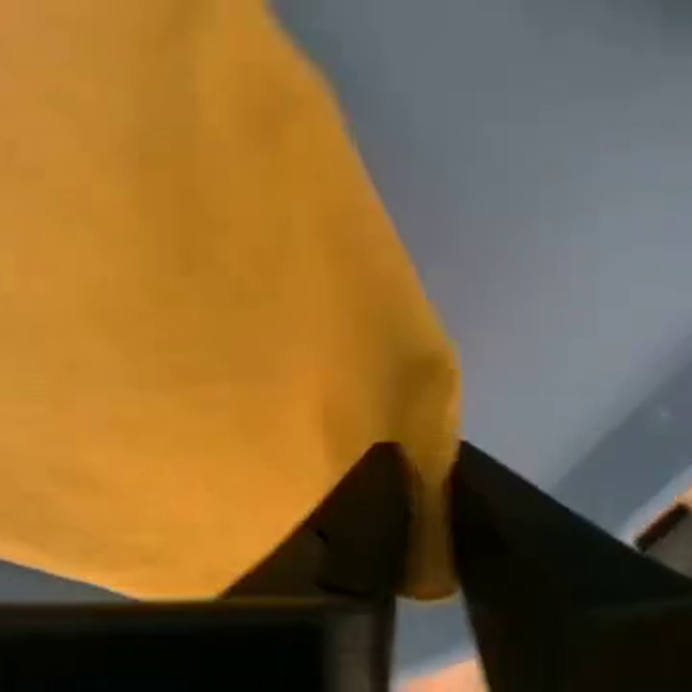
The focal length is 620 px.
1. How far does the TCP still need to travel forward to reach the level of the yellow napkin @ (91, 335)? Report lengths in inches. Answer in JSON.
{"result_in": 0.4}
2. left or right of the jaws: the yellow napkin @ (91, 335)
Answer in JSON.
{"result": "left"}
